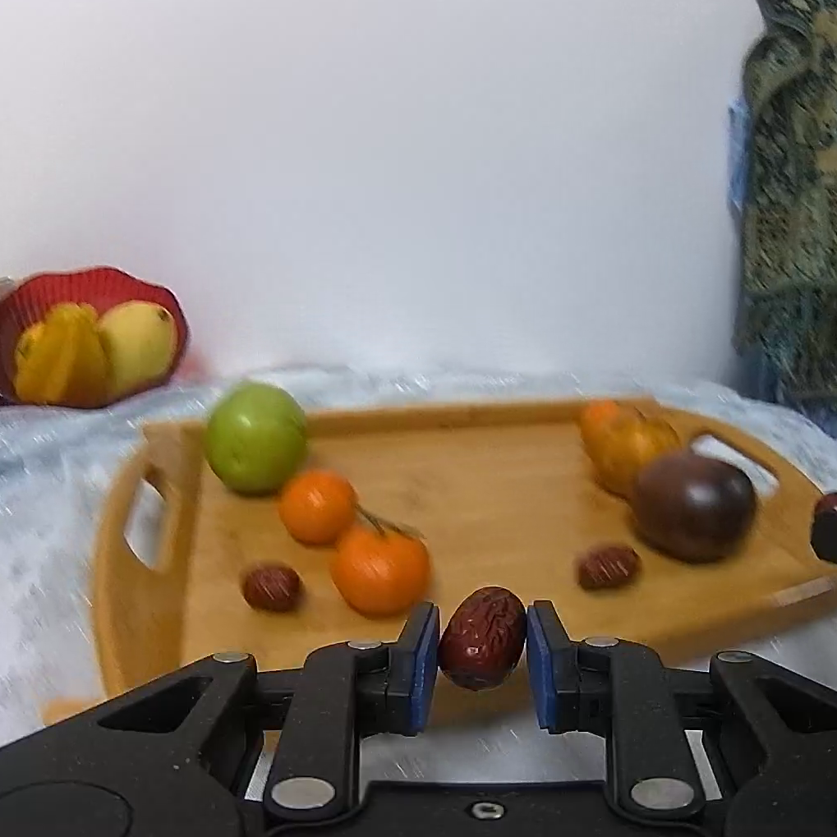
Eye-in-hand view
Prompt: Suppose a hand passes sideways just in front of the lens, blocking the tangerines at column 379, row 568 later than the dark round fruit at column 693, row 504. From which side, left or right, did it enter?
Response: Right.

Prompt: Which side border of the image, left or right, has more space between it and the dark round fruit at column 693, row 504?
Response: Left.

